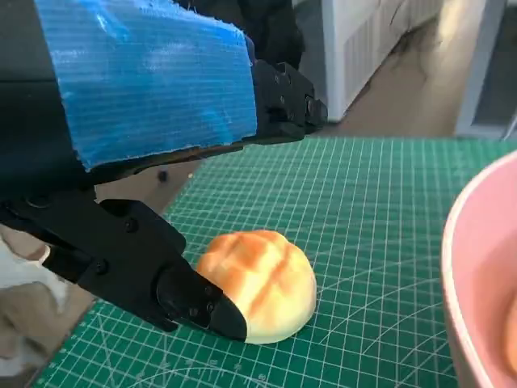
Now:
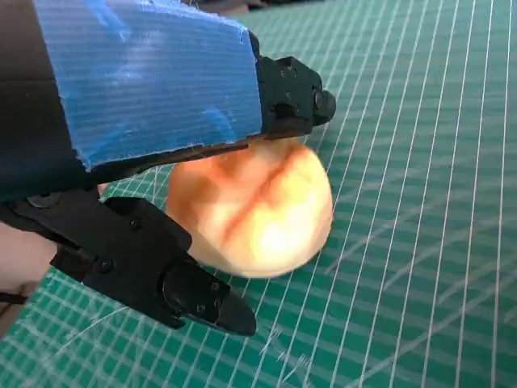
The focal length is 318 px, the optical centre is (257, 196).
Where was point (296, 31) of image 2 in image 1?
[280, 156]
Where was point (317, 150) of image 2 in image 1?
[304, 250]
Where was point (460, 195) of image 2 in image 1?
[406, 287]
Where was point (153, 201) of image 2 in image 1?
hidden
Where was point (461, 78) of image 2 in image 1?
[399, 206]
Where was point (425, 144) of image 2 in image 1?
[380, 251]
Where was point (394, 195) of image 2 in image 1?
[363, 287]
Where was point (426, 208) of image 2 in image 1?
[385, 297]
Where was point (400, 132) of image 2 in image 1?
[362, 241]
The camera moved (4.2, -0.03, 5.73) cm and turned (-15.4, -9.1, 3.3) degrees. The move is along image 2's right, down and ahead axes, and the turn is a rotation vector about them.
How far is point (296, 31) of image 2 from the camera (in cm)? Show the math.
Same point in image 1: (280, 156)
Lens distortion: small
Corrected for the turn = (280, 156) rotated by (15.4, 9.1, -3.3) degrees = (331, 58)
Disparity in x = 331 - 296 = 35 px
Pixels from centre = 331 - 257 = 74 px
Depth = (focal length * move right - pixels from centre * move ahead) / disparity = (318 * 4.2 - 74 * 5.73) / 35 = (1335.6 - 424.02) / 35 = 911.58 / 35 = 26.0 cm
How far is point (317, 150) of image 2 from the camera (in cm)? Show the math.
Same point in image 1: (304, 250)
Lens distortion: small
Corrected for the turn = (304, 250) rotated by (15.4, 9.1, -3.3) degrees = (358, 160)
Disparity in x = 358 - 317 = 41 px
Pixels from centre = 358 - 257 = 101 px
Depth = (focal length * move right - pixels from centre * move ahead) / disparity = (318 * 4.2 - 101 * 5.73) / 41 = (1335.6 - 578.73) / 41 = 756.87 / 41 = 18.5 cm
